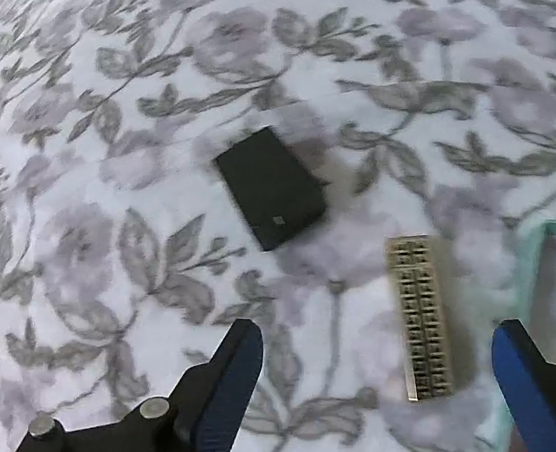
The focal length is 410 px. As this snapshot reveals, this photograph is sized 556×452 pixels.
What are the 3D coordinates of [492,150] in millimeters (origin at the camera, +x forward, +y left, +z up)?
(220, -127, 46)

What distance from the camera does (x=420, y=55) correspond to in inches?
10.04

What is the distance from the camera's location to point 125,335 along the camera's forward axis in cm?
21.7

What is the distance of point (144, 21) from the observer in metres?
0.32

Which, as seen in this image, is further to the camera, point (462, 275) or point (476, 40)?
point (476, 40)

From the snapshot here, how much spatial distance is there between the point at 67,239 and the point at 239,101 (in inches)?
5.69

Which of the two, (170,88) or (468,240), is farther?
(170,88)

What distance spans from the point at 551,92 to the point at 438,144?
3.99 inches

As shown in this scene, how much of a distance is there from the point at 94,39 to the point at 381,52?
25.5 centimetres

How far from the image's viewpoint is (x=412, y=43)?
0.852ft

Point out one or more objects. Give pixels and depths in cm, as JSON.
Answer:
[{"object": "gold rectangular key-pattern lighter", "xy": [428, 317], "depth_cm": 18.1}, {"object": "floral bedspread", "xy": [107, 175], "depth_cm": 25.4}]

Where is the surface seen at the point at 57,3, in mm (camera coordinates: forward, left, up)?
(370, 266, 240)

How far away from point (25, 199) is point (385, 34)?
0.949 feet

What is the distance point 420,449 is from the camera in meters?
0.17

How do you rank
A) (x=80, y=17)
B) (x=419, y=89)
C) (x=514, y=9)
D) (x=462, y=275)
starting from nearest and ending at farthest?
(x=462, y=275), (x=419, y=89), (x=514, y=9), (x=80, y=17)

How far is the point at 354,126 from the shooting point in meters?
0.24

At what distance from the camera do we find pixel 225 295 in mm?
217

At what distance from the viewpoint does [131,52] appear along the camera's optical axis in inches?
11.98
